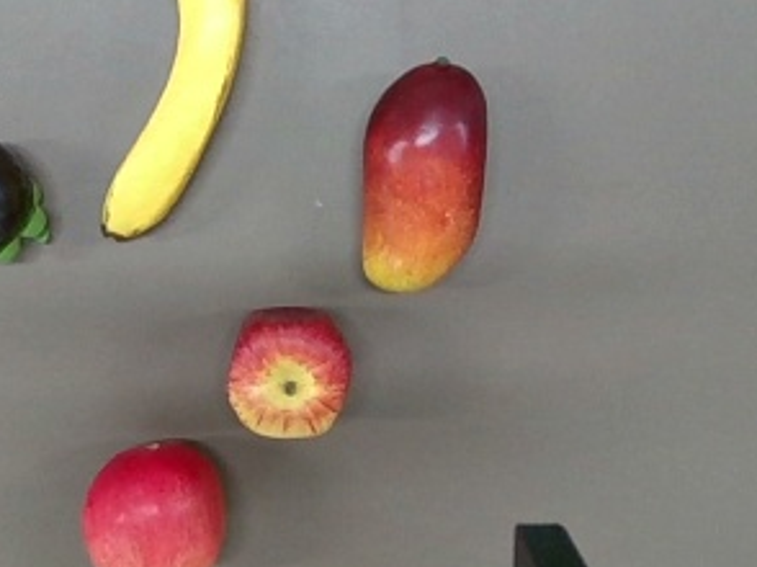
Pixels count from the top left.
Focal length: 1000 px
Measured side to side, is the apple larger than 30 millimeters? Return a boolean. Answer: True
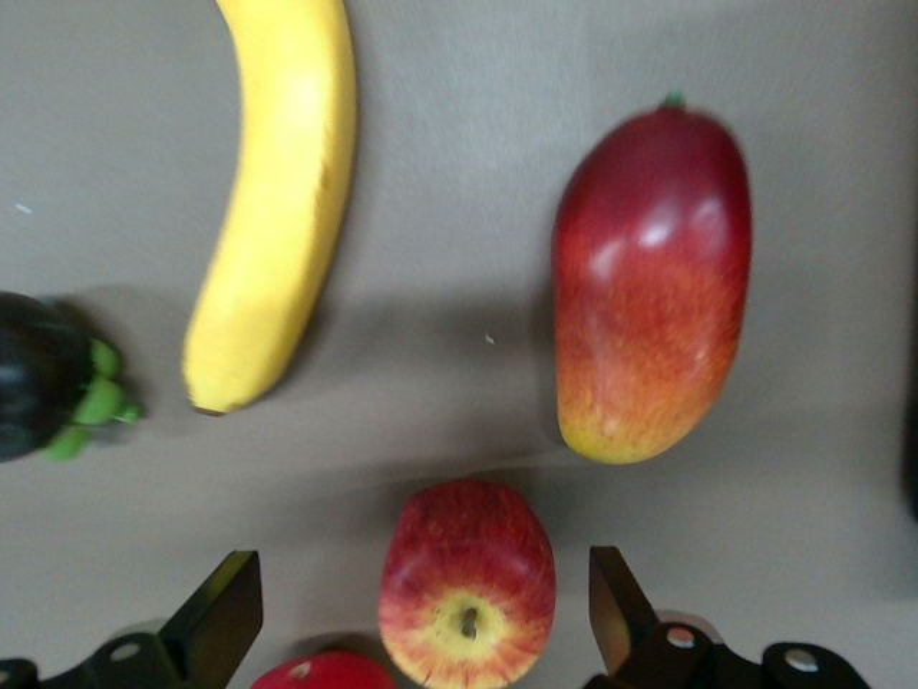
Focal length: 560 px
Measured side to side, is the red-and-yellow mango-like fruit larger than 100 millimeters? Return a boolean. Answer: False
